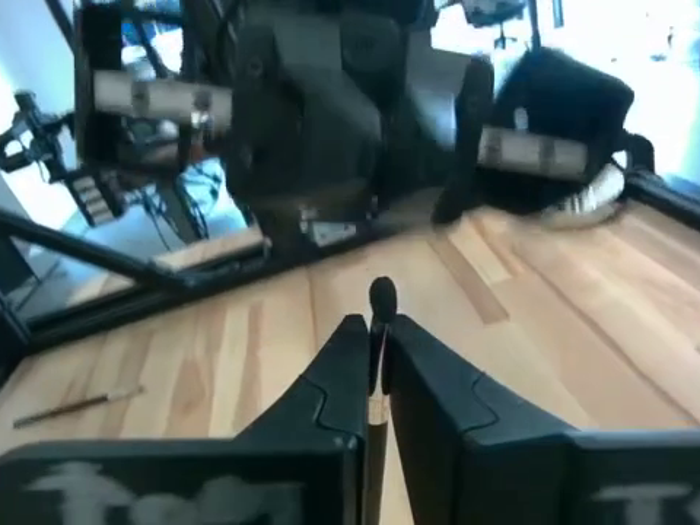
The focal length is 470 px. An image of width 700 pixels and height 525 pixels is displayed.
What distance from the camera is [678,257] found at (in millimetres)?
394

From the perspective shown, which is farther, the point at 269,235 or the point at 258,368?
the point at 269,235

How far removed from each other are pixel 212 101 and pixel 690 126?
2.969m

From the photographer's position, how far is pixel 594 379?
318mm

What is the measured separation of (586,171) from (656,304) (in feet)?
0.797

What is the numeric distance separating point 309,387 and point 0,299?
2.050 feet

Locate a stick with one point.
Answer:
[381, 328]

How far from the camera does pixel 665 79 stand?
3070 mm

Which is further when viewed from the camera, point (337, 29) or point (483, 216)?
point (483, 216)

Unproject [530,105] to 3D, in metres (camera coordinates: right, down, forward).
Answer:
(0.064, -0.056, 0.170)

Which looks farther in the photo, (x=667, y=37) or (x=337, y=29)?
(x=667, y=37)

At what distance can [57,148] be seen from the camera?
161.3cm

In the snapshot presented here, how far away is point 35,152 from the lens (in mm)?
1565

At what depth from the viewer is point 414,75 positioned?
143 mm

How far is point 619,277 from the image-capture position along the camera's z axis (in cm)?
39.5

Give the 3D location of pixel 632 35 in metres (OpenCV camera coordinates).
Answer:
(2.277, -1.830, 3.818)

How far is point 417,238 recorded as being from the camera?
54.7cm

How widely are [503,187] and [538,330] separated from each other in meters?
0.223
